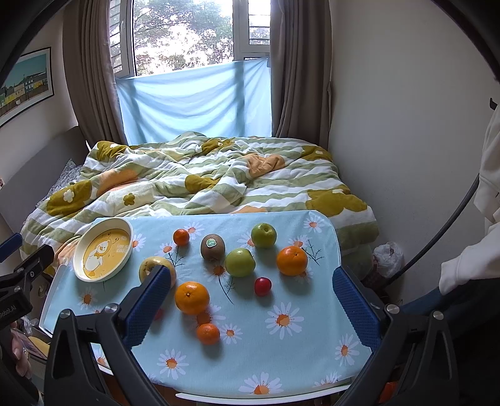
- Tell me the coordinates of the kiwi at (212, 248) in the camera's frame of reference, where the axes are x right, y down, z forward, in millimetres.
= (-73, 68, 360)
